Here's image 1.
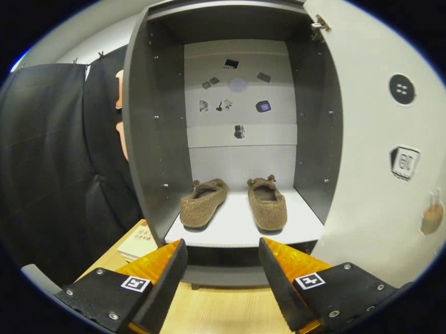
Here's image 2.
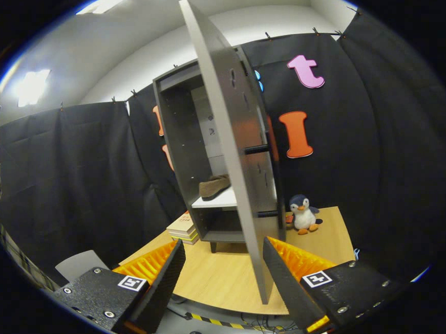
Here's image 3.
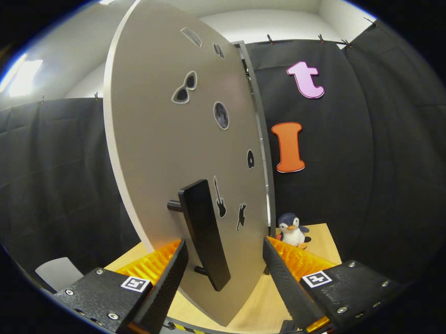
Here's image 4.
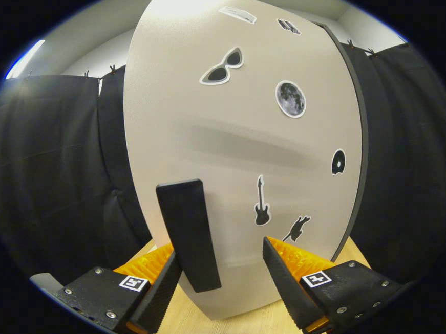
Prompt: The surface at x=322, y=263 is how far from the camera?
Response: 8.2 cm

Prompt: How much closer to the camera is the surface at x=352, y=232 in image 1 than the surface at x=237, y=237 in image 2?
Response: 44.1 cm

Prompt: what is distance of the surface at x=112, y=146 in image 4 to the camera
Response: 84.3 cm

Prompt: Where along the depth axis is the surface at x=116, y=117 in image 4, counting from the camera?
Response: 83.1 cm

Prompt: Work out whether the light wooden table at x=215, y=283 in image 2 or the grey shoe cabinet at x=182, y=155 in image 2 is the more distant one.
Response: the grey shoe cabinet

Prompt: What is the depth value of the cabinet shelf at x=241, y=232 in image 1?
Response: 31.4 cm

